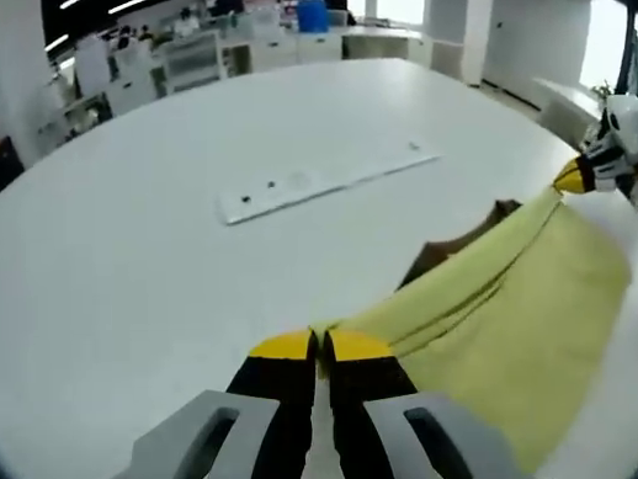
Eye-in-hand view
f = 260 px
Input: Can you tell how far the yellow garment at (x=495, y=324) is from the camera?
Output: 15.4 centimeters
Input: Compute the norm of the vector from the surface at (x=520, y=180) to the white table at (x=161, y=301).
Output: 44.4 centimeters
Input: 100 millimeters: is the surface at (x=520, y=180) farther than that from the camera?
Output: yes
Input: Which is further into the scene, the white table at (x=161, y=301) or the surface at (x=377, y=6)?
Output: the surface at (x=377, y=6)
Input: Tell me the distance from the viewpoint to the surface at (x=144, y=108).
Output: 53.0 centimeters
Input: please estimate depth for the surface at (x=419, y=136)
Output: 35.2 centimeters
